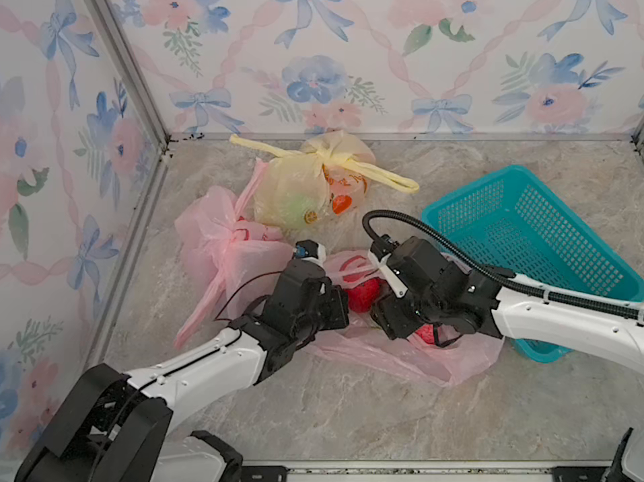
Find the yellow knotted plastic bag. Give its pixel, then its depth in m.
(328, 177), 1.044 m
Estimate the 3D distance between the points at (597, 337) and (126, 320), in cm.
82.1
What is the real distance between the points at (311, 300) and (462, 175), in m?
0.576
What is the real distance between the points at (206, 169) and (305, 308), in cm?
59.4
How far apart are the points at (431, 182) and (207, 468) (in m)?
0.727
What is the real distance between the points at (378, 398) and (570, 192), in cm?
62.9
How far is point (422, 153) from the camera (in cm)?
121.1
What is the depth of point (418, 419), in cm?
83.1
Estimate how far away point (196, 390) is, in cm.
50.7
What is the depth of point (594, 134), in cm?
127.4
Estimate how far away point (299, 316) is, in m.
0.693
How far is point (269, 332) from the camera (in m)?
0.670
